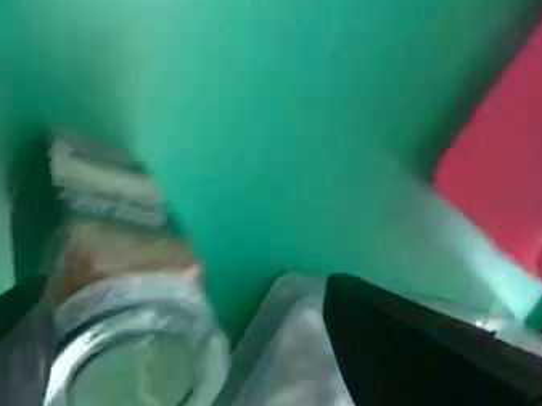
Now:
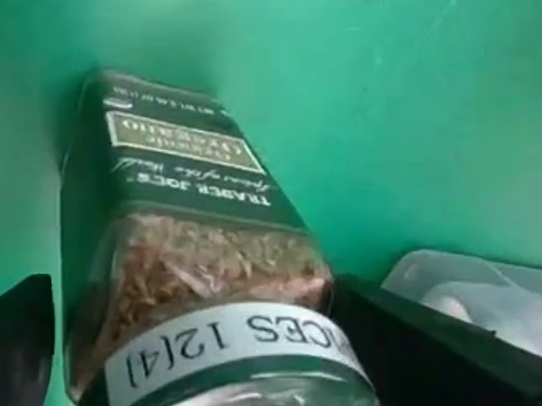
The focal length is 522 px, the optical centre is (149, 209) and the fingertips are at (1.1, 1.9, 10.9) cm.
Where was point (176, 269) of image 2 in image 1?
[98, 260]
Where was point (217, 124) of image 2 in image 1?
[128, 172]
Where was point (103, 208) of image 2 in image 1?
[49, 223]
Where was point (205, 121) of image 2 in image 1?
[119, 170]
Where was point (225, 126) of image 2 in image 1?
[134, 173]
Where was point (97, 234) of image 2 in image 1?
[44, 241]
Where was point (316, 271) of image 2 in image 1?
[192, 265]
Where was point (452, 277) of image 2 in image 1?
[310, 293]
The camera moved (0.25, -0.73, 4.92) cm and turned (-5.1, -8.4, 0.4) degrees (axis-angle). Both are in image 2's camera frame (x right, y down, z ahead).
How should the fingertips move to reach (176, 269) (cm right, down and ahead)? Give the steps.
Same point in image 1: (98, 260)
Lens distortion: small
With the camera's turn undone = (98, 260) rotated by (5.1, 8.4, -0.4) degrees = (175, 213)
Parallax in y = 213 − 269 = -56 px
Pixels from centre = 213 − 209 = 4 px
Depth = (focal length × move down − pixels from centre × move ahead) ÷ parallax = (522 × (-0.73) − 4 × 4.92) ÷ (-56) = (-381.06 − 19.68) ÷ (-56) = -400.74 ÷ (-56) = 7.2 cm
Right of the camera = (x − centre x) × depth ÷ focal length = (176 − 149) × 7.2 ÷ 522 = 0.4 cm
Down from the camera = (y − centre y) × depth ÷ focal length = (269 − 209) × 7.2 ÷ 522 = 0.8 cm
From the fingertips = (right, down, depth) − fingertips = (0.4, 0.8, 7.2) − (1.1, 1.9, 10.9) = (-0.7, -1.1, -3.7) cm
Between the fingers? no
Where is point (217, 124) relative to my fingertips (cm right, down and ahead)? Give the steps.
Same point in image 1: (128, 172)
Lens distortion: small, but the parallax is too slight for a reliable depth
Depth by eye ≈ 13.4 cm
Right of the camera = (x − centre x) × depth ÷ focal length = (217 − 149) × 13.4 ÷ 522 = 1.7 cm
Down from the camera = (y − centre y) × depth ÷ focal length = (124 − 209) × 13.4 ÷ 522 = -2.2 cm
From the fingertips = (right, down, depth) − fingertips = (1.7, -2.2, 13.4) − (1.1, 1.9, 10.9) = (0.6, -4.1, 2.5) cm
Between the fingers? no
